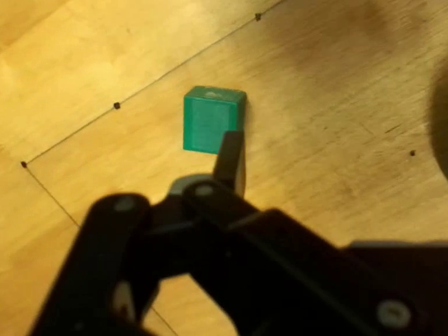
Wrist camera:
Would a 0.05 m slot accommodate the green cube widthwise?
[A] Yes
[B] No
A
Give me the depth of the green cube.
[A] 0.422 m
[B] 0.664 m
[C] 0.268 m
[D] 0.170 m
C
